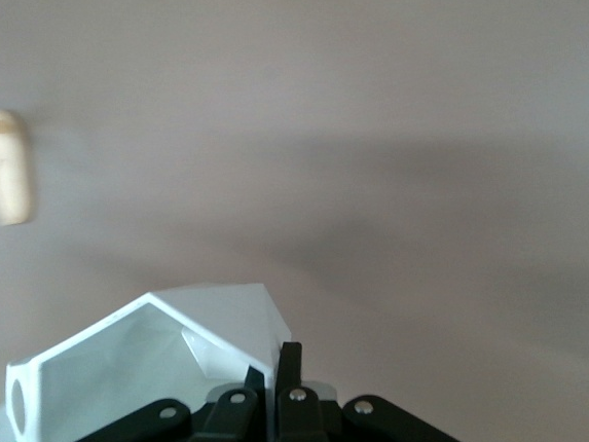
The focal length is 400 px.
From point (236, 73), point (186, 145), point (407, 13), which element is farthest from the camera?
point (186, 145)

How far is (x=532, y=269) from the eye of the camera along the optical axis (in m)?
0.312

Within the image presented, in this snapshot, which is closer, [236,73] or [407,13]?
[407,13]

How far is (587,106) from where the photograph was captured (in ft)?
0.899

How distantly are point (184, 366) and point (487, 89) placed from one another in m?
0.292

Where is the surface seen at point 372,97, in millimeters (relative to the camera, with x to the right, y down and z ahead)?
(71, -113, 360)

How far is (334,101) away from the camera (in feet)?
1.253

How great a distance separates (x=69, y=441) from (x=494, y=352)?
12.64 inches

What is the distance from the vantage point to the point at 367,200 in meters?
0.381

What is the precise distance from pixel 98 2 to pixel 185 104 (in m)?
0.219

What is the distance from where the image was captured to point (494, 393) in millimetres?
345

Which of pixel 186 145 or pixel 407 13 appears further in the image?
pixel 186 145

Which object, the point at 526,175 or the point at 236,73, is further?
the point at 236,73

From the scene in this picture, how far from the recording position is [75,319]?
2.439 feet

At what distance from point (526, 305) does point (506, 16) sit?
22.6 cm

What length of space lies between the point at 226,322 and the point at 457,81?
27.5cm

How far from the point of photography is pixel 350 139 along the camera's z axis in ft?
1.247

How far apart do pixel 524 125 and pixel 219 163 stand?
1.052 ft

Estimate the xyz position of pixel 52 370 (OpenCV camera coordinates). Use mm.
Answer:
(-92, 57, 153)

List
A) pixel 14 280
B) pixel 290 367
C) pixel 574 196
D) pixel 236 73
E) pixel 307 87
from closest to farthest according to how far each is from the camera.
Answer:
1. pixel 290 367
2. pixel 574 196
3. pixel 307 87
4. pixel 236 73
5. pixel 14 280

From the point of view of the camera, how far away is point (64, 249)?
721 millimetres

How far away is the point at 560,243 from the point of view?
0.976 feet

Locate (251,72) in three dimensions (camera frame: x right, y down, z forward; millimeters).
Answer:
(-47, -161, 430)
